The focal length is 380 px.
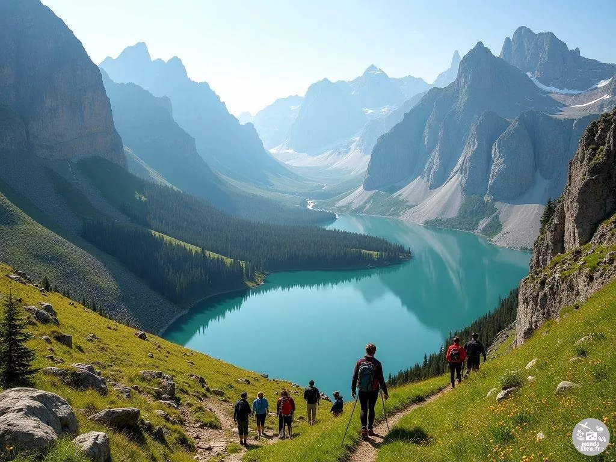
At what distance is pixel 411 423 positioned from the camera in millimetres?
14344

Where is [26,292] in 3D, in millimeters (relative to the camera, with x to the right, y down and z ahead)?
(-34715, 7595, 47094)

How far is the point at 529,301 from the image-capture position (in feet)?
132

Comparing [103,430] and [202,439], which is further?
[202,439]

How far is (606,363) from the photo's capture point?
9.66m

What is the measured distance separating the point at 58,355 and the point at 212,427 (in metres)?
11.1

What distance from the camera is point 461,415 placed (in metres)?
13.1

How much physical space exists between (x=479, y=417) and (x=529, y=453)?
460 cm

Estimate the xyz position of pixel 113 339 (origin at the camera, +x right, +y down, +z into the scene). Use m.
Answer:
(-21.68, 12.13, 42.72)

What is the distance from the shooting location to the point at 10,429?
9.11 m

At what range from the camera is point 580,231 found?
41.3m

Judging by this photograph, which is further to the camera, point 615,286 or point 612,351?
point 615,286

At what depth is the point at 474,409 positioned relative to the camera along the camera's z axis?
13062 mm

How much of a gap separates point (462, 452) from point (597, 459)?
12.1 ft

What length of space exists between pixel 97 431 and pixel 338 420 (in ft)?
31.8

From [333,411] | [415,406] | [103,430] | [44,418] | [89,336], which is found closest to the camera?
[44,418]

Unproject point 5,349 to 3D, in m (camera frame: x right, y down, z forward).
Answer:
(-10.76, 4.21, 13.61)

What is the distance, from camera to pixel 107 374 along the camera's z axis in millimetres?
25828

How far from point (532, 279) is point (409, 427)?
3553 centimetres

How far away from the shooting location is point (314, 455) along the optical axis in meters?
13.0

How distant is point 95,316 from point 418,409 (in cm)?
5318

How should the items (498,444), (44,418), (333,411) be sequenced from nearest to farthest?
(498,444), (44,418), (333,411)

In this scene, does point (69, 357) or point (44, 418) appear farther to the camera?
point (69, 357)
